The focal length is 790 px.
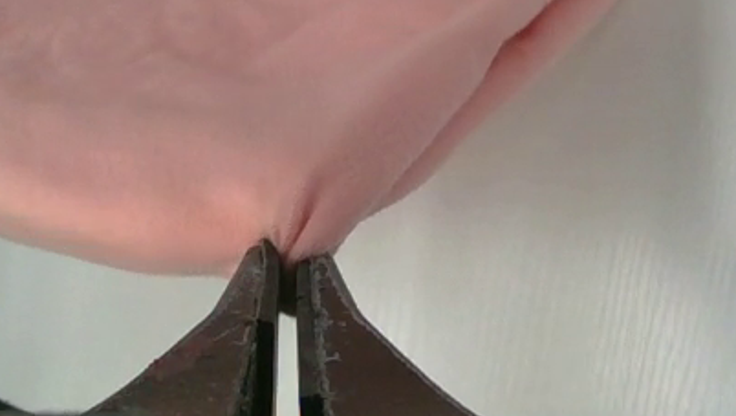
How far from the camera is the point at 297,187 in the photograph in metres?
0.141

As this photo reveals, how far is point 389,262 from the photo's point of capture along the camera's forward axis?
0.334 m

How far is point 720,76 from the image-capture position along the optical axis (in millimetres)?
269

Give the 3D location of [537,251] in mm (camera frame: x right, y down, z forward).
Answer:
(62, 16, 302)

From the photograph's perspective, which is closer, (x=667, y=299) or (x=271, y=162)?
(x=271, y=162)

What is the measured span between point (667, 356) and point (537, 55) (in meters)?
0.111

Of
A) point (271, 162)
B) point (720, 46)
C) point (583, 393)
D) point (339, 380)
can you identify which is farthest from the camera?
point (583, 393)

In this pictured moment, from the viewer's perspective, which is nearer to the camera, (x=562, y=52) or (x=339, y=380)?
(x=339, y=380)

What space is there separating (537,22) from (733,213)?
90 millimetres

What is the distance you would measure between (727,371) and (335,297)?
0.657 ft

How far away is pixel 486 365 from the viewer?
312mm

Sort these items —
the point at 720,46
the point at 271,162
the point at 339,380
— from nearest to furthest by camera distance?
1. the point at 339,380
2. the point at 271,162
3. the point at 720,46

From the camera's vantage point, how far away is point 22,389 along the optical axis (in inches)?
18.13

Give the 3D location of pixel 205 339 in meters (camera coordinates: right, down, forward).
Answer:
(-0.020, 0.016, 0.098)

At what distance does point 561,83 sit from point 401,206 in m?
0.081

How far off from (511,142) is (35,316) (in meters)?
0.303

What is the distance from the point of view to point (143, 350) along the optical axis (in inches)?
16.05

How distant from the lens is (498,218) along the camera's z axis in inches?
12.18

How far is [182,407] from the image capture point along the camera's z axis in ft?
0.249

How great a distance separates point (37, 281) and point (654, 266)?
1.113 feet

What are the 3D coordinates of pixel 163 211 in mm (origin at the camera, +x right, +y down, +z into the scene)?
(-42, 1, 160)

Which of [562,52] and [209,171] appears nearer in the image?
[209,171]

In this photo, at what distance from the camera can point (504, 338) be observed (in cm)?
30.9
